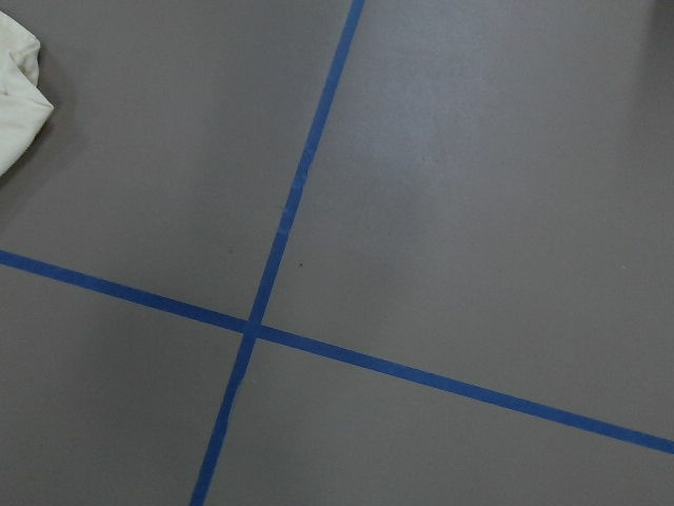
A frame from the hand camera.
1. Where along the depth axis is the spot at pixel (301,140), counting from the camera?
0.386 m.
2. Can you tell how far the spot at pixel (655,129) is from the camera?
0.410 m.
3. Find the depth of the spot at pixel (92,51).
0.382 m.
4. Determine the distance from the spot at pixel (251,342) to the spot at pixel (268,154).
0.145 m.
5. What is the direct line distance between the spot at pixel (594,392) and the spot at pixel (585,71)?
0.265 m.
